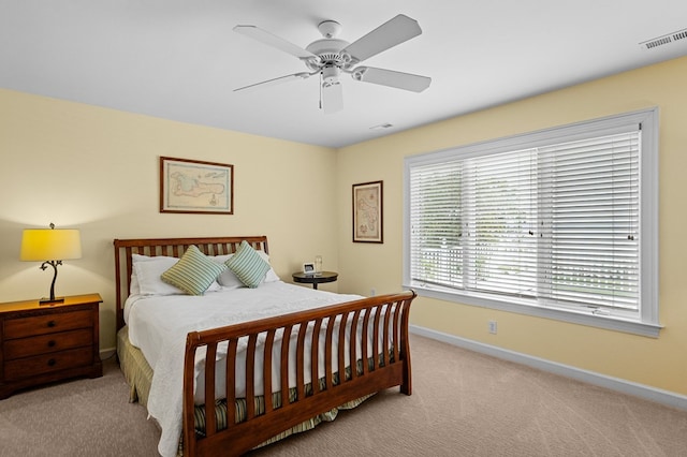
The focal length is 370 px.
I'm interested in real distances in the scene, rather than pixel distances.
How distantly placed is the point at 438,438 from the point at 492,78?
2678 millimetres

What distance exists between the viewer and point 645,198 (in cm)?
273

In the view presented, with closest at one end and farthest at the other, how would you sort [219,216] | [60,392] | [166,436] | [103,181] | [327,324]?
[166,436]
[327,324]
[60,392]
[103,181]
[219,216]

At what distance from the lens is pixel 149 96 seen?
3312 millimetres

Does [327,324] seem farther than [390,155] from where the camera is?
No

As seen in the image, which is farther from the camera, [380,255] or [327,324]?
[380,255]

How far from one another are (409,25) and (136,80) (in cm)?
236

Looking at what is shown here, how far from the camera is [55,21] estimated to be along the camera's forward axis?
2119 mm

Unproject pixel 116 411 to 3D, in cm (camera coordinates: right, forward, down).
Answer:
(-161, 259, 130)

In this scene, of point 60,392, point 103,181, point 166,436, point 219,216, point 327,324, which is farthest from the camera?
point 219,216

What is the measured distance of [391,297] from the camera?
8.89ft

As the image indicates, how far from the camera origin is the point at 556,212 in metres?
3.24

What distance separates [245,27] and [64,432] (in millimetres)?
2683

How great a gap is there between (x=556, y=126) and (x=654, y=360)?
2.01 metres

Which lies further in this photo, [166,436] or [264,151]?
[264,151]

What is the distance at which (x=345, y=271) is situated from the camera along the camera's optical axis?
17.9 ft

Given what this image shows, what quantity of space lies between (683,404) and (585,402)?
0.63 m

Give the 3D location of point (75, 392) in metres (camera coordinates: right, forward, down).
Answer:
(-2.12, 2.90, 1.30)

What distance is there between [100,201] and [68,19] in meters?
2.00

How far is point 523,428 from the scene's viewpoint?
7.82ft

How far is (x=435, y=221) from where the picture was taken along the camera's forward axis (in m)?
4.29

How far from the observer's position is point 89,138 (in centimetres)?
358

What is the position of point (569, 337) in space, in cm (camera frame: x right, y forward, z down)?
(196, 317, 94)
